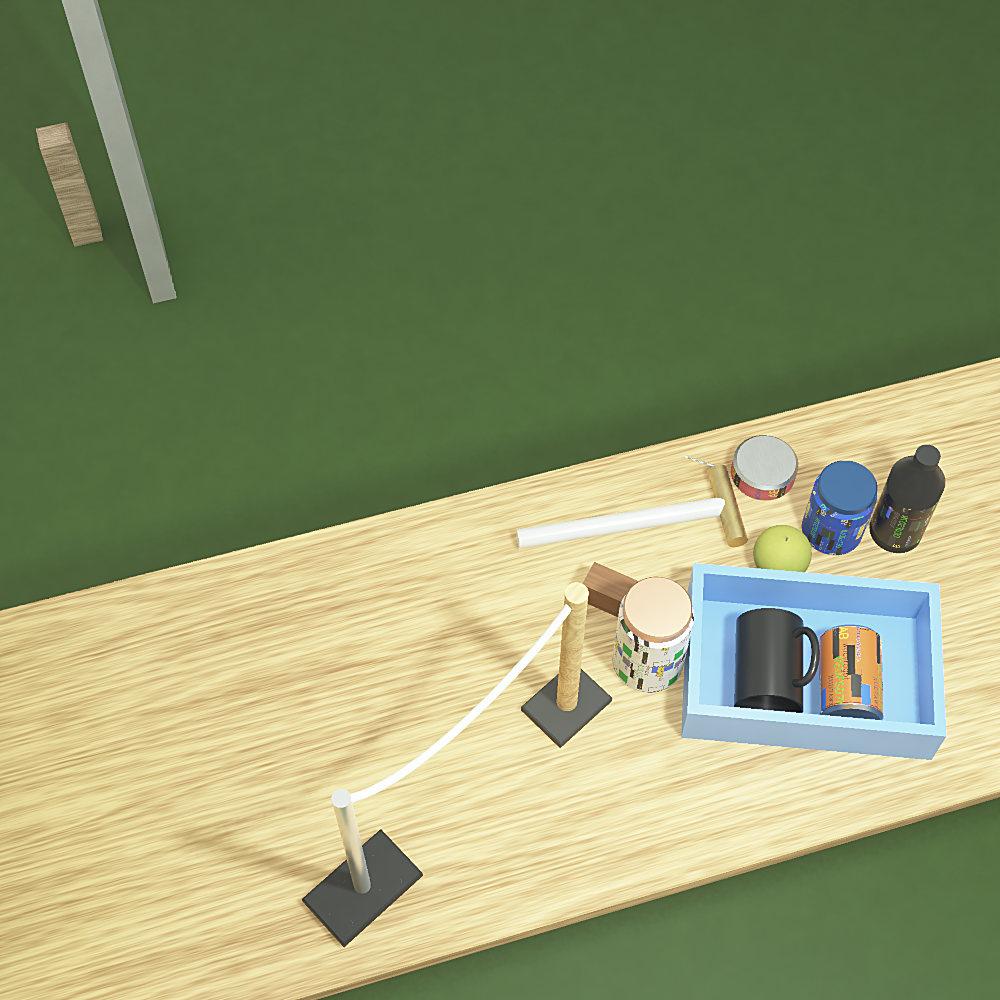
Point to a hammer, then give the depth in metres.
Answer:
(650,518), 2.080 metres

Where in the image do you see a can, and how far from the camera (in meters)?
[851, 673], 1.912 meters

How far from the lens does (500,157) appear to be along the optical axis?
3513mm

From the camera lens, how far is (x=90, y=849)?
6.174 feet

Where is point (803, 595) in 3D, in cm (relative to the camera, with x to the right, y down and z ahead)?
(37.7, 11.9, 200.6)

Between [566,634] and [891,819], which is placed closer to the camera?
[566,634]

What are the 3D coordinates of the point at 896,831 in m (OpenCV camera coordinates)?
(0.673, 0.563, 2.745)

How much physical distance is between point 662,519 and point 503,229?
57.89 inches

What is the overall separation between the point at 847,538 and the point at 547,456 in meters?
1.151

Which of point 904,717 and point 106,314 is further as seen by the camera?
point 106,314

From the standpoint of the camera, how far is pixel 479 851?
1.881 meters

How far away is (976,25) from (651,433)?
1373 millimetres

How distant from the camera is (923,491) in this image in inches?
77.24

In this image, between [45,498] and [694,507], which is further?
[45,498]

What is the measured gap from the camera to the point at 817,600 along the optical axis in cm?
201.4

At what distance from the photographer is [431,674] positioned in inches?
78.53

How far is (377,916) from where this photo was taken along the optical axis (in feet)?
6.027

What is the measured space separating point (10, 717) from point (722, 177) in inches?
82.42

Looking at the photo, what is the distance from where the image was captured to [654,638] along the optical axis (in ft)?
6.078
